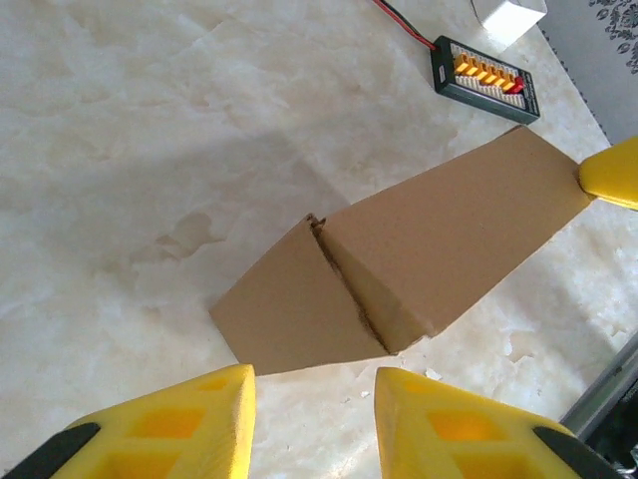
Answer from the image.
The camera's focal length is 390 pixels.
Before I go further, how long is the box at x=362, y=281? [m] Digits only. 0.210
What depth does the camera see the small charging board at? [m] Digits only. 0.430
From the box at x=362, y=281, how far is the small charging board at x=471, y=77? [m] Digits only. 0.396
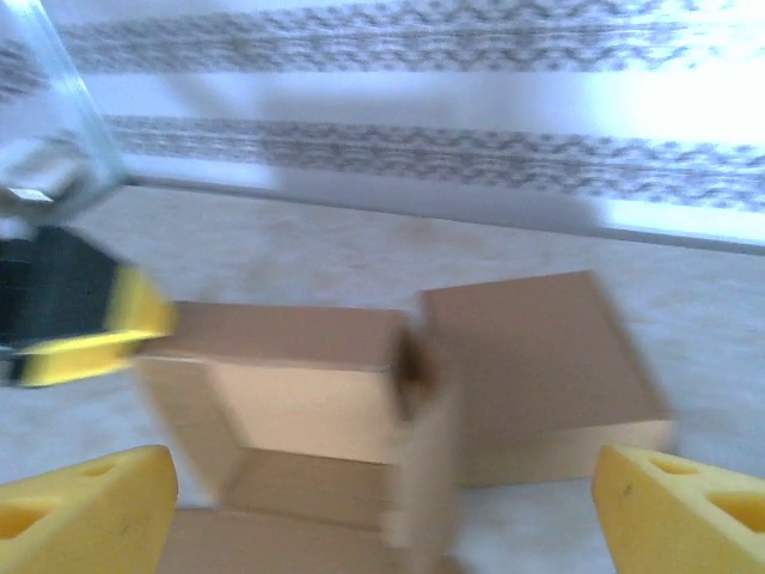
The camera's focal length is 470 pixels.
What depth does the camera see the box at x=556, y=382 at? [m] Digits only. 0.330
